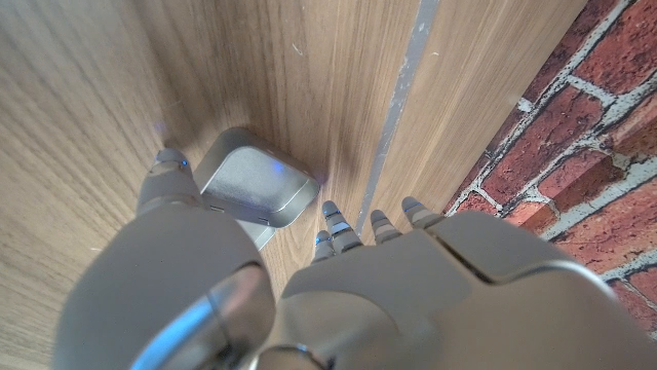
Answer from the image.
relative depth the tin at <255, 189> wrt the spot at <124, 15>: 9.8 cm
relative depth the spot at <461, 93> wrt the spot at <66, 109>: 15.2 cm
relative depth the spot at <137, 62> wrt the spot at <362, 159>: -13.7 cm
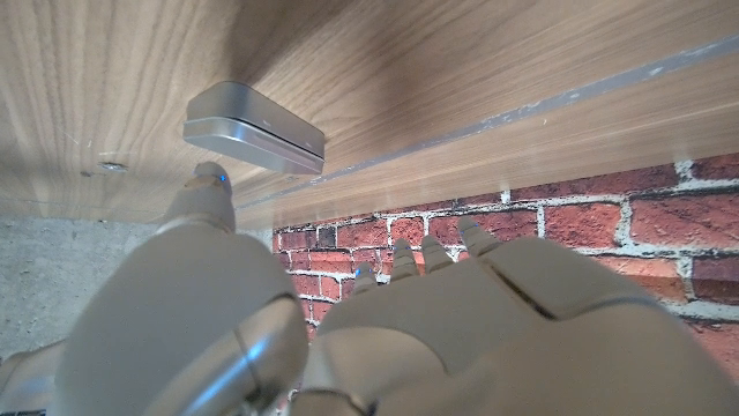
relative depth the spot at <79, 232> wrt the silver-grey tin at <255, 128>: 46.3 cm
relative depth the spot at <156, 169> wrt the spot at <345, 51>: 15.9 cm
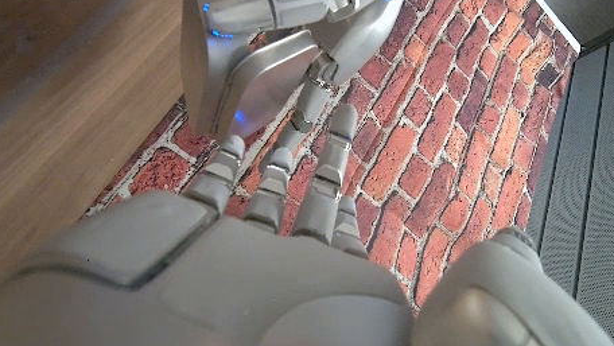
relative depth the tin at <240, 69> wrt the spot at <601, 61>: -142.5 cm
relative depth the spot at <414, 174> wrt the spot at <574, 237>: -59.7 cm
